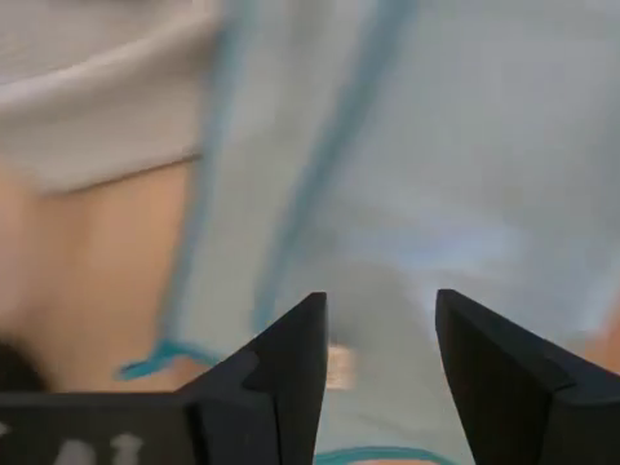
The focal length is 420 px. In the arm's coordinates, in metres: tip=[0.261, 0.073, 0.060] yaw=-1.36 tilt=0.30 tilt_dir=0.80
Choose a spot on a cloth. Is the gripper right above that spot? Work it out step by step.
Cloth: at (69, 72)
Where the gripper would land: (393, 266)
Gap right in the image ≈ -0.129 m
Gap up in the image ≈ 0.080 m
Image right, in the arm's axes = (cos(yaw), sin(yaw)) = (cos(-1.36), sin(-1.36)) = (0.209, -0.978)
Image up, in the arm's axes = (-sin(yaw), cos(yaw)) = (0.978, 0.209)
Move = gap right * image right + gap up * image up = -0.129 * (0.209, -0.978) + 0.080 * (0.978, 0.209) = (0.051, 0.143) m
New position = tip + move = (0.261, 0.073) + (0.051, 0.143) = (0.312, 0.216) m
Distance to move = sqrt(0.051^2 + 0.143^2) = 0.152 m
Lined up (within 0.02 m)? 0.152 >= 0.02, so no
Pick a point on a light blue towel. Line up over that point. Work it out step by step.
Light blue towel: at (444, 141)
Where the gripper would land: (393, 266)
Gap right in the image ≈ 0.020 m
Gap up in the image ≈ 0.052 m
Image right, in the arm's axes = (cos(yaw), sin(yaw)) = (cos(-1.36), sin(-1.36)) = (0.209, -0.978)
Image up, in the arm's axes = (-sin(yaw), cos(yaw)) = (0.978, 0.209)
Move = gap right * image right + gap up * image up = 0.020 * (0.209, -0.978) + 0.052 * (0.978, 0.209) = (0.055, -0.009) m
New position = tip + move = (0.261, 0.073) + (0.055, -0.009) = (0.316, 0.064) m
Distance to move = sqrt(0.055^2 + (-0.009)^2) = 0.056 m
Lined up before moving (within 0.02 m)? 0.056 >= 0.02, so no
